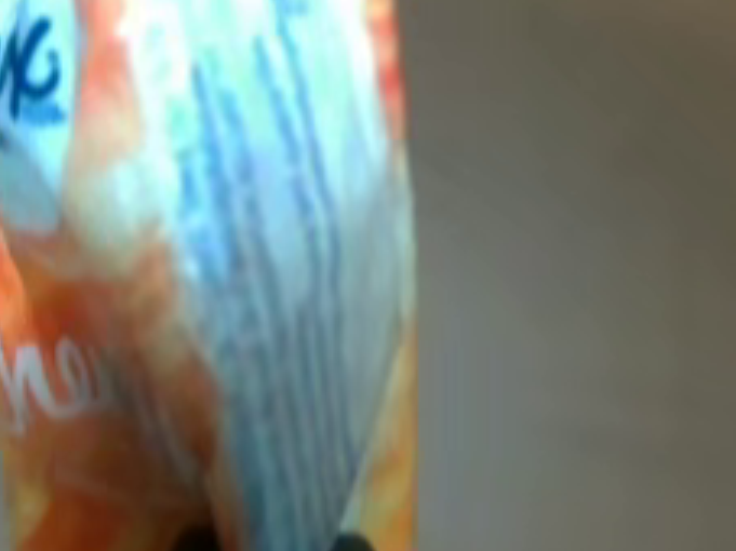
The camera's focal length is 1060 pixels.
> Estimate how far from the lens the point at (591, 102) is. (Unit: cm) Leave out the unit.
46.6
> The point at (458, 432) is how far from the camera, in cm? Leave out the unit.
41.9
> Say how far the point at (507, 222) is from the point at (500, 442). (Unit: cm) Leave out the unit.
9.1
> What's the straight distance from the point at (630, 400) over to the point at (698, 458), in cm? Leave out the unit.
3.5
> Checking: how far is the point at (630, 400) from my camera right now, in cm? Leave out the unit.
43.4
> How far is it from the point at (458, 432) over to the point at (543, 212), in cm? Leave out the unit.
10.0
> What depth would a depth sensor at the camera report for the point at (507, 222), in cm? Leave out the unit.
44.5
